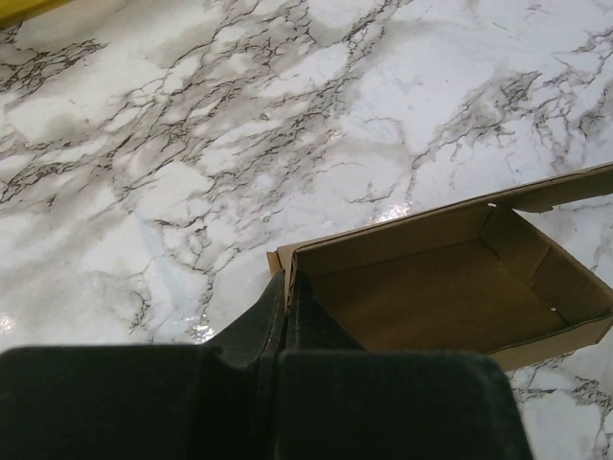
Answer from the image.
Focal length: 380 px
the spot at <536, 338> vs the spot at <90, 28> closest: spot at <536, 338>
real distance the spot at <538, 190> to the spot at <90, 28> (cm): 28.9
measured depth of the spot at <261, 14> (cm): 26.8
